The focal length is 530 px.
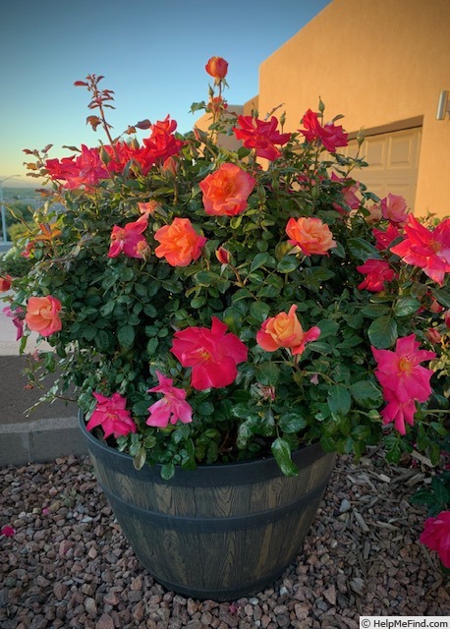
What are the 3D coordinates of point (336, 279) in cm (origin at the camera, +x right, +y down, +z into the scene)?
(32, -10, 152)

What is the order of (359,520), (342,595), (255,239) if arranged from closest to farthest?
(255,239) < (342,595) < (359,520)

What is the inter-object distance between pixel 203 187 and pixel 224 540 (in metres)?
0.92

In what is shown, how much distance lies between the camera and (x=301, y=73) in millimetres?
7699

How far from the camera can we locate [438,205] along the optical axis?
465 centimetres

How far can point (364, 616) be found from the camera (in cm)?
159

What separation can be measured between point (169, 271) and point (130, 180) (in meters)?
0.27

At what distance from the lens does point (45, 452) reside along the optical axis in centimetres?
241

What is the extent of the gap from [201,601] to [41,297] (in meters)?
1.05

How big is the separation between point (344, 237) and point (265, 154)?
377mm

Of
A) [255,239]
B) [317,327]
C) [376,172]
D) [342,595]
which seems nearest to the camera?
[317,327]

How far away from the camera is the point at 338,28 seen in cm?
642

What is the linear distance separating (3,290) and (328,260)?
0.88 m

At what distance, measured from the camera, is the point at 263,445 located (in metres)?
1.47

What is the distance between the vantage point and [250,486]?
1354mm

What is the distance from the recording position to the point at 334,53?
660cm

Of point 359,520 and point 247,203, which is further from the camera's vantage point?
point 359,520

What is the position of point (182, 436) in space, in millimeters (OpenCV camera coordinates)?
(-102, 292, 1272)

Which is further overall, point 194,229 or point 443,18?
point 443,18

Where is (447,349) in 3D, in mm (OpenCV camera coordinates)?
(631, 99, 1511)

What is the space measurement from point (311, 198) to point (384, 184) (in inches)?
180

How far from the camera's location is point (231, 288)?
138 cm

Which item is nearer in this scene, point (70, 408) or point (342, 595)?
point (342, 595)
